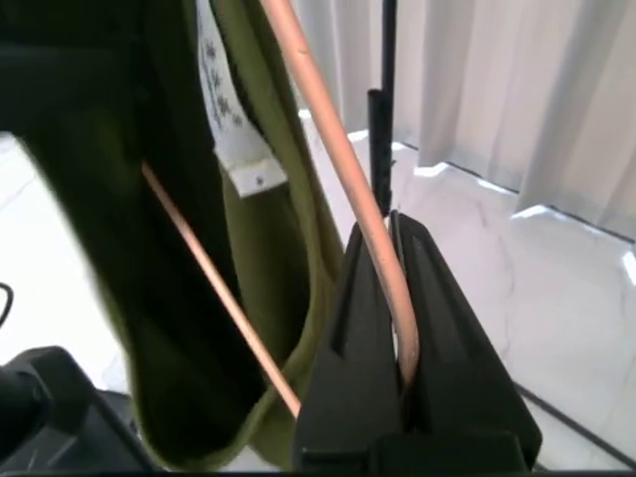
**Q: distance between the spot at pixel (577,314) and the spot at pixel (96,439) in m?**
1.24 m

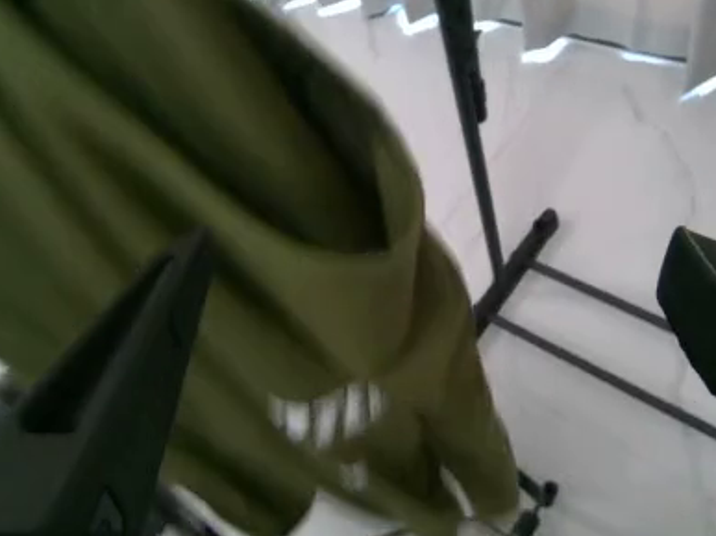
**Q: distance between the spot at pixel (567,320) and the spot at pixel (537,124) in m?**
0.53 m

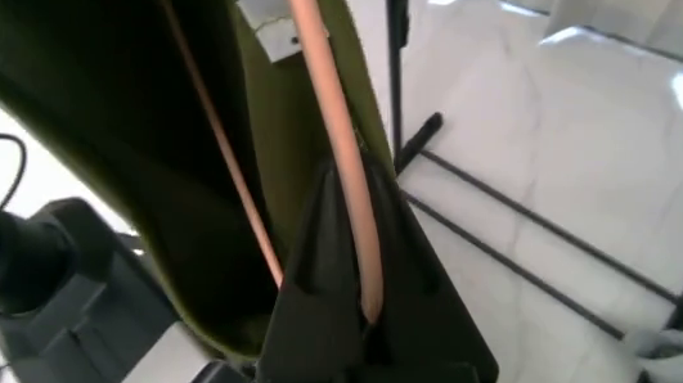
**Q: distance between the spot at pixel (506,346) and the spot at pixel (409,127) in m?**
0.64 m

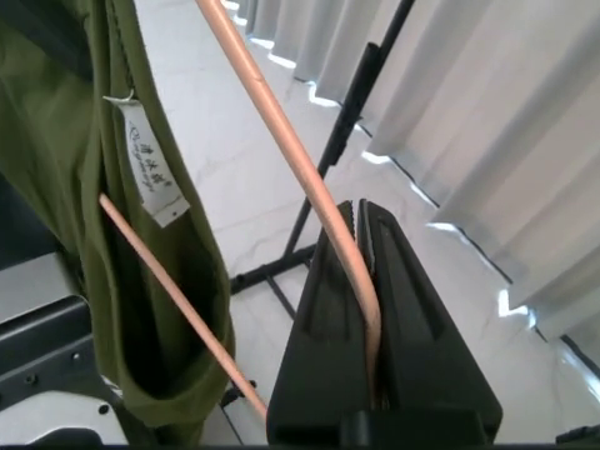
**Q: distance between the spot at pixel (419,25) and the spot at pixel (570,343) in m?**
1.23 m

